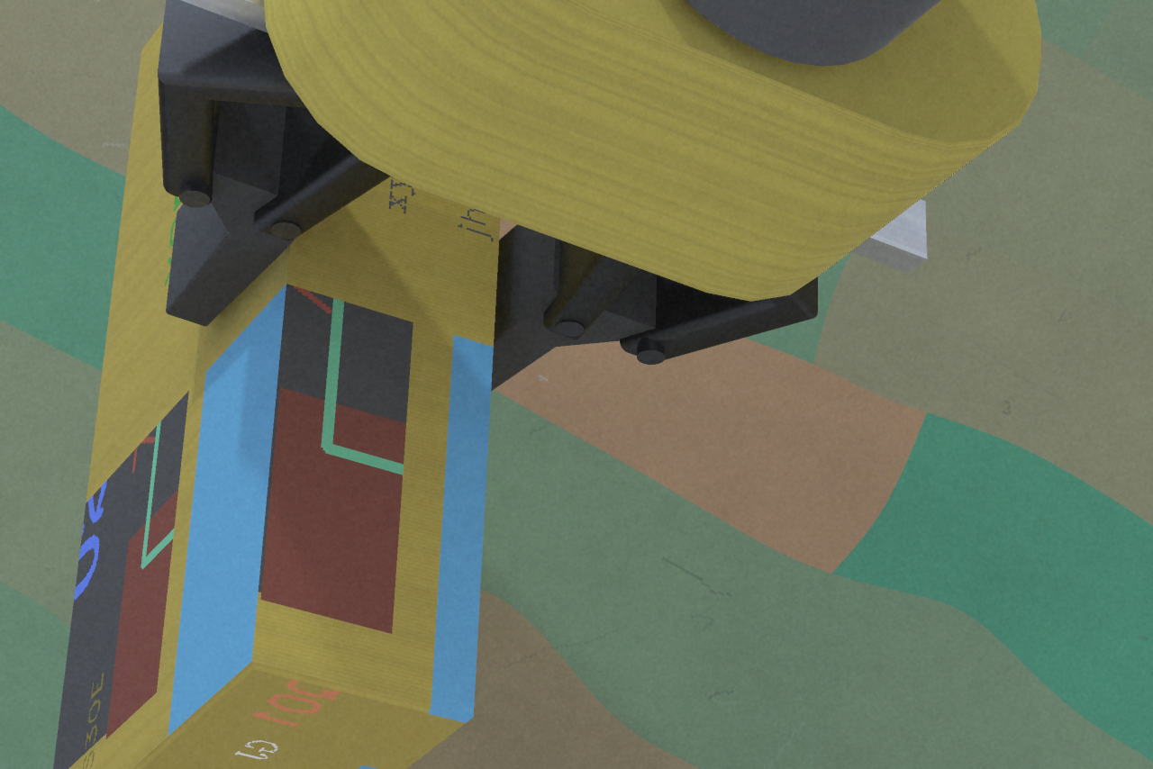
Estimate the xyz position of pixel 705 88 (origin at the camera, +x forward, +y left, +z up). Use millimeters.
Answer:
(427, -17, 39)

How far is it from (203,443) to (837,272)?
19.5cm

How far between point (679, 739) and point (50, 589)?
0.421 feet

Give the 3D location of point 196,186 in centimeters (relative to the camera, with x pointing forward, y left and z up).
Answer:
(47.6, 5.5, 2.9)

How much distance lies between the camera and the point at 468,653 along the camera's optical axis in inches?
18.84

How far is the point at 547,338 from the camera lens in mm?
515

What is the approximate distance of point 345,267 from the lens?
1.635 feet

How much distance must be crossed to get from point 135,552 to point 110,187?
16.2 cm

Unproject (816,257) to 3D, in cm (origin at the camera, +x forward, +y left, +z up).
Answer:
(46.5, -3.4, 1.8)

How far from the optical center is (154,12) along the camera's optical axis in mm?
676

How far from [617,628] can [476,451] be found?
0.520ft

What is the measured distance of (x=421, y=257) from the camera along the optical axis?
19.94 inches

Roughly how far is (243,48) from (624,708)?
22.4cm

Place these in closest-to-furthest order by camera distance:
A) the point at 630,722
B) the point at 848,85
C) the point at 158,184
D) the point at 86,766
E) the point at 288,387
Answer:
1. the point at 848,85
2. the point at 288,387
3. the point at 86,766
4. the point at 158,184
5. the point at 630,722

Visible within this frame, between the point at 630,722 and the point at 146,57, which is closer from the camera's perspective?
the point at 146,57

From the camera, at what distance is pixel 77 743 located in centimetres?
52.2

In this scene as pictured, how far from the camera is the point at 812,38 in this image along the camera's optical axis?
42.0 cm

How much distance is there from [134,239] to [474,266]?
0.087m

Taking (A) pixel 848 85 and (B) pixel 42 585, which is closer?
(A) pixel 848 85

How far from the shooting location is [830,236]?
45.8 centimetres

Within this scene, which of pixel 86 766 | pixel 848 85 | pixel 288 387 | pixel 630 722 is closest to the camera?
pixel 848 85

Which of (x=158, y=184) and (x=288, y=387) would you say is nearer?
(x=288, y=387)

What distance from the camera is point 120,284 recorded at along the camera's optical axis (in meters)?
0.573
